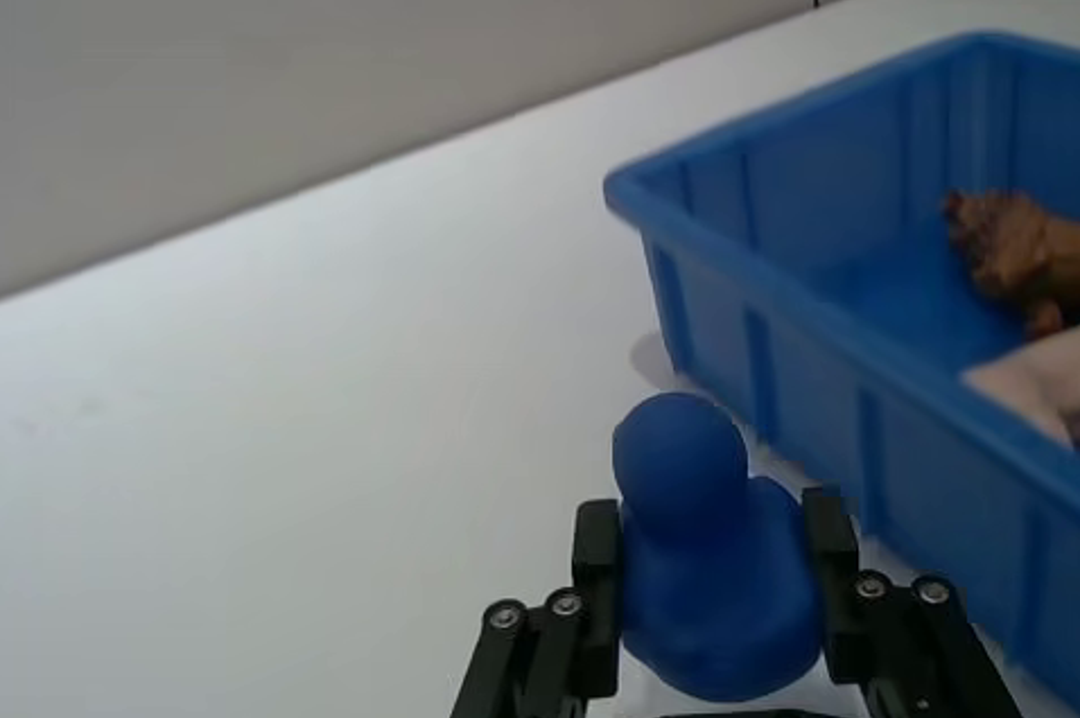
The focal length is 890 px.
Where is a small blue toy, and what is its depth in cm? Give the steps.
Location: (708, 545)
Opposite edges: (624, 552), (803, 542)
Apparent size = sqrt((803 - 624)^2 + (552 - 542)^2) = 179 px
True size: about 3.4 cm
Distance from the camera = focal length * true size / apparent size = 890 * 3.4 / 179 = 16.9 cm
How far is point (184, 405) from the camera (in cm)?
32.7
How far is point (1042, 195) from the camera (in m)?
0.344
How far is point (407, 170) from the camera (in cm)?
50.1
